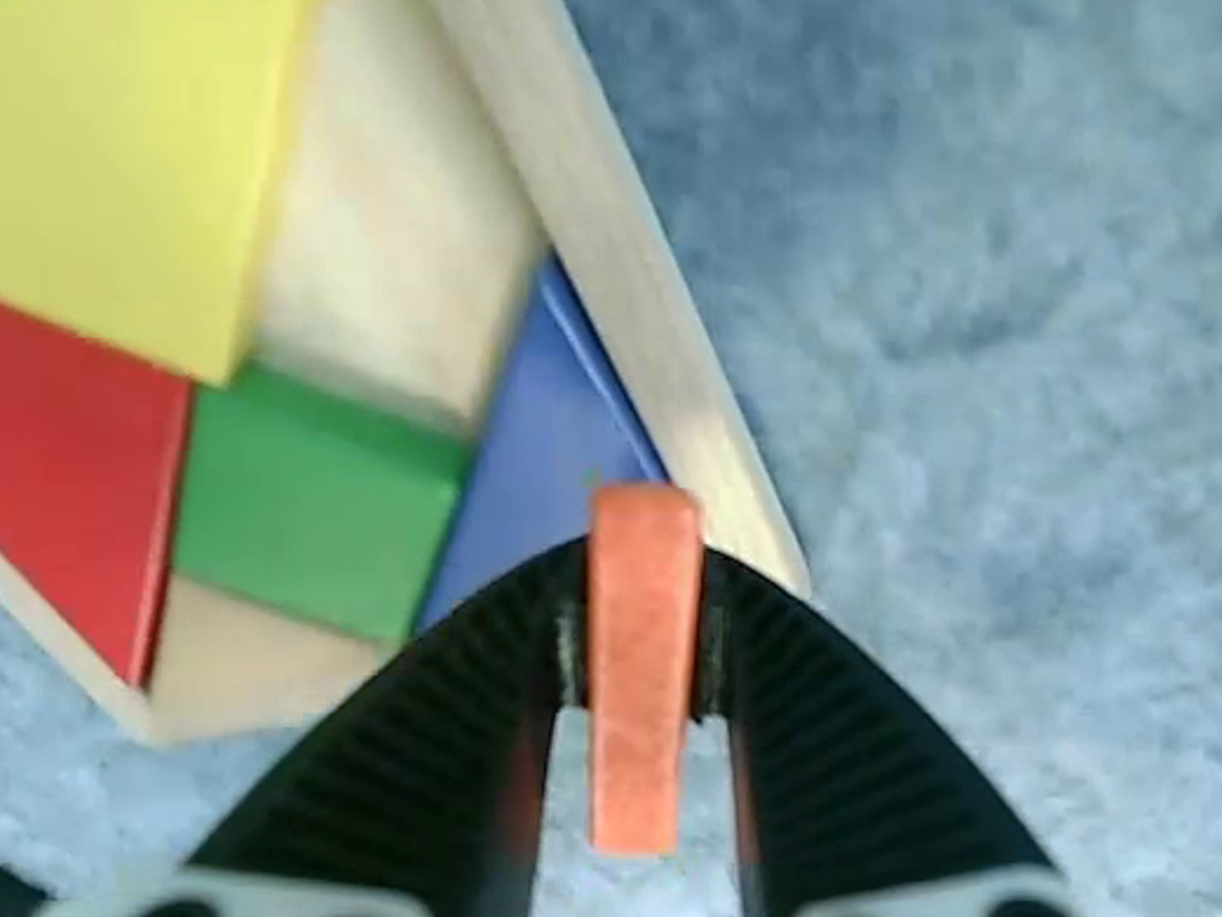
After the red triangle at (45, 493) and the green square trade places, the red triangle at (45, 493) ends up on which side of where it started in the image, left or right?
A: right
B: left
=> A: right
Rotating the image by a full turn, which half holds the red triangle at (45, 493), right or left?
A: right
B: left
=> B: left
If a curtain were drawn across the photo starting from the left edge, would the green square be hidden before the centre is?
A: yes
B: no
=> A: yes
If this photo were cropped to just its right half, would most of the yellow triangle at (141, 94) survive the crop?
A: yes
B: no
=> B: no
